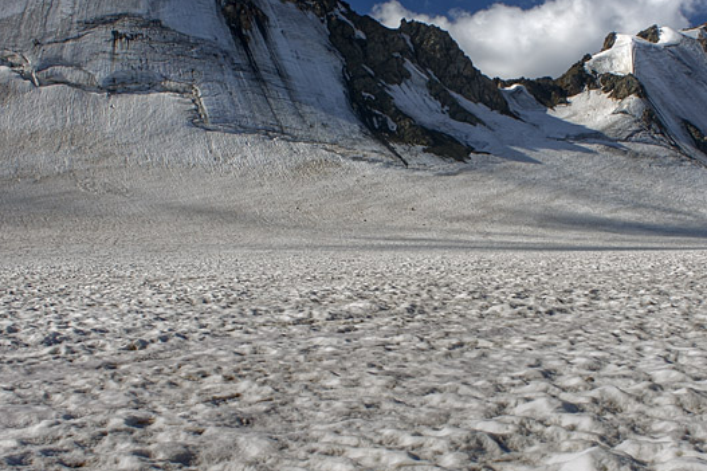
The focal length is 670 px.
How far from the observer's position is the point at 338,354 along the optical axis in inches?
326

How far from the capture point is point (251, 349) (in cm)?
870

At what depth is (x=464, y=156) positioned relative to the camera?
7279cm

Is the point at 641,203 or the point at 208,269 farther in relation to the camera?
the point at 641,203

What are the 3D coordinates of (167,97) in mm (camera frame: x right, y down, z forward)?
(-18565, -14041, 70883)

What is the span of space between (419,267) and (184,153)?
4652 centimetres

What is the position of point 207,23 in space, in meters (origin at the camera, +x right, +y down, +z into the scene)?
(-16.41, -24.32, 79.42)

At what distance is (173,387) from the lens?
6.98 m

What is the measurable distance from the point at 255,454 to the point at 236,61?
76.1 m

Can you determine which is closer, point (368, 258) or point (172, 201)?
point (368, 258)

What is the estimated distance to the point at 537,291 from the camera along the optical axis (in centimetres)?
1428

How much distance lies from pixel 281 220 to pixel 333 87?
3041 cm

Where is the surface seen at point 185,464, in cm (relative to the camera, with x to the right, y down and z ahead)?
(-113, 158, 482)

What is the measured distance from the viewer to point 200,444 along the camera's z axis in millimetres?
5143

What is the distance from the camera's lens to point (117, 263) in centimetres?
2776

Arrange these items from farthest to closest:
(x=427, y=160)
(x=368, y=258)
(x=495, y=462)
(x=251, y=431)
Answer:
1. (x=427, y=160)
2. (x=368, y=258)
3. (x=251, y=431)
4. (x=495, y=462)

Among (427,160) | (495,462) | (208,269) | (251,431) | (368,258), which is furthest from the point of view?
(427,160)

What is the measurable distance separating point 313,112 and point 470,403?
70205mm

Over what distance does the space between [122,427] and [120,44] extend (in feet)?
247

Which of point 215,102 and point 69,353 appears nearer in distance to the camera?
point 69,353

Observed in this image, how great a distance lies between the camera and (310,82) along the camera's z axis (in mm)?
78982

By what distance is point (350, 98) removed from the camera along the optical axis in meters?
79.1

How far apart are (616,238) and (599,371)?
4653cm
